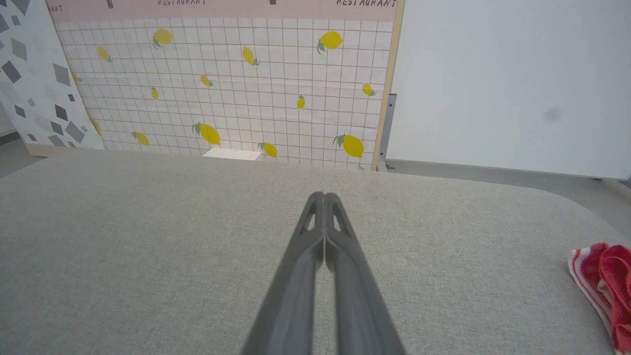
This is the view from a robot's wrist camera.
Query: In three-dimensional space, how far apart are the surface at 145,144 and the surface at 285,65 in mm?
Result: 686 millimetres or so.
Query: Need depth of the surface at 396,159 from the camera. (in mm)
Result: Roughly 1009 millimetres.
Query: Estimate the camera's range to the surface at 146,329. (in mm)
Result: Around 185 millimetres.
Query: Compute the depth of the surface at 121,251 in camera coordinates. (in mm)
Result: 243 millimetres from the camera.
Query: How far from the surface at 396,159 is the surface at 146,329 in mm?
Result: They're about 973 millimetres apart.
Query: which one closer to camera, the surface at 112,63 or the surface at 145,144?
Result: The surface at 112,63 is in front.
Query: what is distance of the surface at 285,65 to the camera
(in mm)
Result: About 738 millimetres from the camera.
